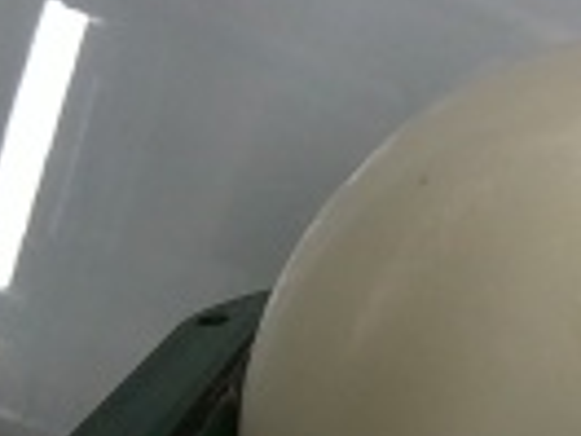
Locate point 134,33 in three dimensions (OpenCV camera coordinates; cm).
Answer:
(-2.1, -2.6, 14.9)

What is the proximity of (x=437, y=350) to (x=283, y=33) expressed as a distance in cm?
8.4

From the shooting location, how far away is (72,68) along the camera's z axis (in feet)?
0.50

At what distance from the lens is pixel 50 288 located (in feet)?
0.52

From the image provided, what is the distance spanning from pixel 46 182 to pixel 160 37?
28mm

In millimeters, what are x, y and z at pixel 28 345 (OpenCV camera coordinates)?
(-39, 20, 161)

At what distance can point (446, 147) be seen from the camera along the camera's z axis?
7.2 centimetres

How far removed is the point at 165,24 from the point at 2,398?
0.212 feet

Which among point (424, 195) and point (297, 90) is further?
point (297, 90)

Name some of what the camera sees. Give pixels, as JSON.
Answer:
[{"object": "clear plastic container", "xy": [41, 129]}]

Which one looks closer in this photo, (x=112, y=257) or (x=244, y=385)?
(x=244, y=385)

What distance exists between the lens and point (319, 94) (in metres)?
0.14

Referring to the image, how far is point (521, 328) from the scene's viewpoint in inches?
2.62

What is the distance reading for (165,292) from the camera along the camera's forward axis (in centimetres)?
15.5

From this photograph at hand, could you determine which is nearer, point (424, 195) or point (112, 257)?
point (424, 195)

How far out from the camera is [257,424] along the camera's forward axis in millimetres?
78

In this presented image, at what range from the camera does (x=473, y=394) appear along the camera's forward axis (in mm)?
68
